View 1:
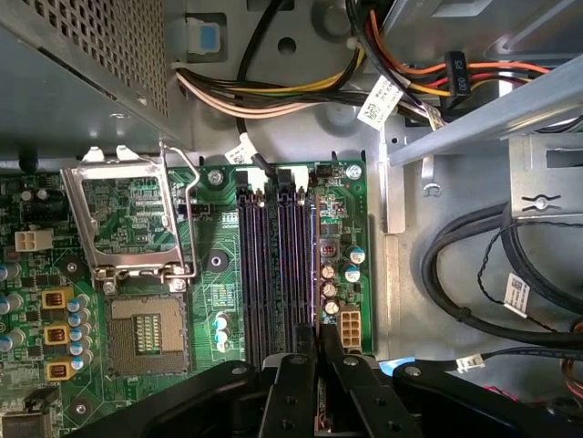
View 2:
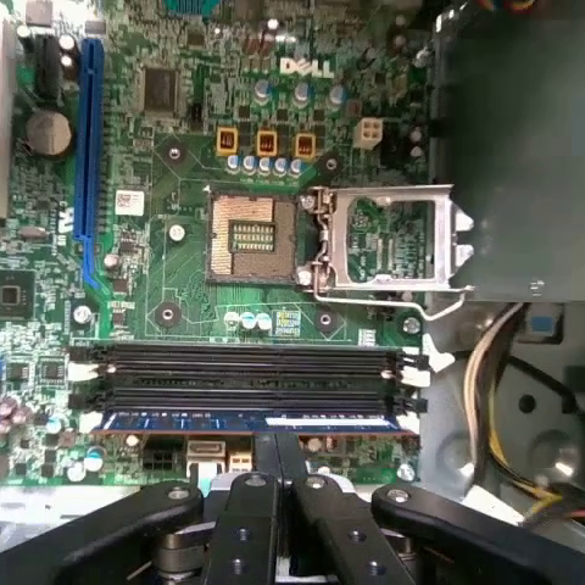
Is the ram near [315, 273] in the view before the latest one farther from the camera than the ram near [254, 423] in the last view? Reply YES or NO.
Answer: NO
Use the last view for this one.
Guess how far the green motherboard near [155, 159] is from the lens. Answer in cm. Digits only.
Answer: 22.4
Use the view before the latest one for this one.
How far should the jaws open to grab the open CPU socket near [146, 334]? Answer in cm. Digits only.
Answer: 4.1
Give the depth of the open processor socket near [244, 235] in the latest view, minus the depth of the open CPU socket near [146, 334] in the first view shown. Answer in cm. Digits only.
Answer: 4.0
